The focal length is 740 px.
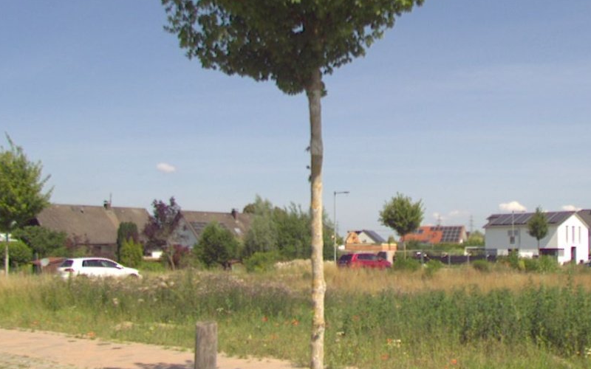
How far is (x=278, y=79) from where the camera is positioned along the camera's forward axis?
5.55 metres

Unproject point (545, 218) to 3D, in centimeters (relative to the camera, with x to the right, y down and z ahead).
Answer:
(2351, 304, 6776)

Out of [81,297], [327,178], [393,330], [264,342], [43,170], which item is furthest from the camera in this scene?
[43,170]

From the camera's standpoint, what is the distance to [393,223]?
53.6 meters

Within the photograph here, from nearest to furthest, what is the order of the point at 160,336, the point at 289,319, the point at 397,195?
the point at 160,336 → the point at 289,319 → the point at 397,195

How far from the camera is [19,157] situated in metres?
34.1

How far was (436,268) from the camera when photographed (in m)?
47.9

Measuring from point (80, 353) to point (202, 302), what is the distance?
4673mm

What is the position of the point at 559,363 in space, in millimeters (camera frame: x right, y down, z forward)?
(3031, 1987, 8168)

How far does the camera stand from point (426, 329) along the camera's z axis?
10167mm

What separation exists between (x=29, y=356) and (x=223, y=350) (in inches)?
111

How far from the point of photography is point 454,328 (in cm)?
1028

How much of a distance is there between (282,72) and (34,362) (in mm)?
6520

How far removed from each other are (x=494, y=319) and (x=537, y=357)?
2.43 ft

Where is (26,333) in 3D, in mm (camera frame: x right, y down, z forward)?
(-4955, 2705, 13858)

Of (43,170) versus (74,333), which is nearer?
(74,333)

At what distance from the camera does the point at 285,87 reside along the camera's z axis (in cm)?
564

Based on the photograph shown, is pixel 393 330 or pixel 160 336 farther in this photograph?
pixel 160 336

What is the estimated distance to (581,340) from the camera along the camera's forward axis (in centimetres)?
871

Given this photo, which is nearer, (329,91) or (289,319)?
(329,91)

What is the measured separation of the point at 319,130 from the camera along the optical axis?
17.6ft

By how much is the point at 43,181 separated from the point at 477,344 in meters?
28.9

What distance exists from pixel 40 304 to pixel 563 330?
14.5m
